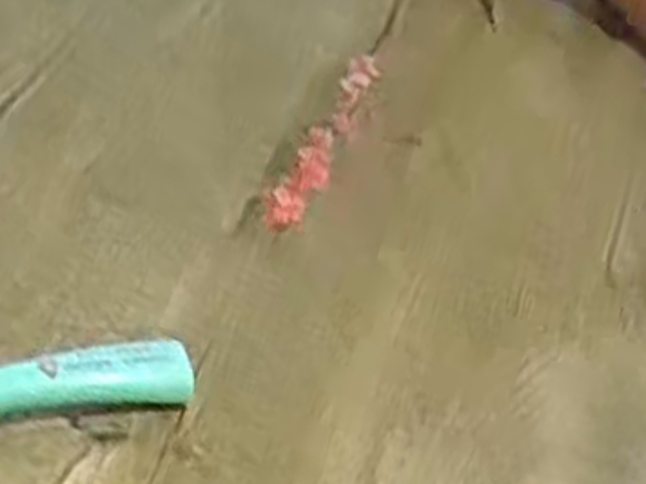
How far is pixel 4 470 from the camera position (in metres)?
0.40

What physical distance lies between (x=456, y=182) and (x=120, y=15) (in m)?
0.22

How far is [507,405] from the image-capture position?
467 millimetres

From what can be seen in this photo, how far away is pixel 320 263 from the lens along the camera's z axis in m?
0.52

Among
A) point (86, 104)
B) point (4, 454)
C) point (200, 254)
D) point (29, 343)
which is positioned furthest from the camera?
point (86, 104)

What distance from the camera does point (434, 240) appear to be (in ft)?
1.76

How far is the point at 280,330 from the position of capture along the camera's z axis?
481 mm

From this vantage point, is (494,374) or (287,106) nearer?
(494,374)

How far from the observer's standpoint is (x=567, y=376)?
48.3cm

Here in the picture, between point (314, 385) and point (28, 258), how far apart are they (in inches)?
5.37

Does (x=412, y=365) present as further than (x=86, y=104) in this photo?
No

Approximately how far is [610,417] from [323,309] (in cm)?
12.4

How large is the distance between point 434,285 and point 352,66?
0.18m

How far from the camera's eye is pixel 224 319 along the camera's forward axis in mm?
479

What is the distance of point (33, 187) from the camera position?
1.734 feet

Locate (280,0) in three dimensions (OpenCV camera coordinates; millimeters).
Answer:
(-25, -141, 683)

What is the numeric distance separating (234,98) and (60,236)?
134 millimetres

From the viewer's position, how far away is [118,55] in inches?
24.79

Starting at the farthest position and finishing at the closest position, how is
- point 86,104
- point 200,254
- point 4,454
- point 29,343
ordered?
point 86,104
point 200,254
point 29,343
point 4,454

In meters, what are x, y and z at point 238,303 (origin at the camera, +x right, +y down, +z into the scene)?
(-0.035, 0.026, 0.488)

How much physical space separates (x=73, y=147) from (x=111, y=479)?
0.654 ft

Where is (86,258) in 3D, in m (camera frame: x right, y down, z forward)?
(-0.102, 0.007, 0.498)

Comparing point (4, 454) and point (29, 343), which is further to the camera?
point (29, 343)
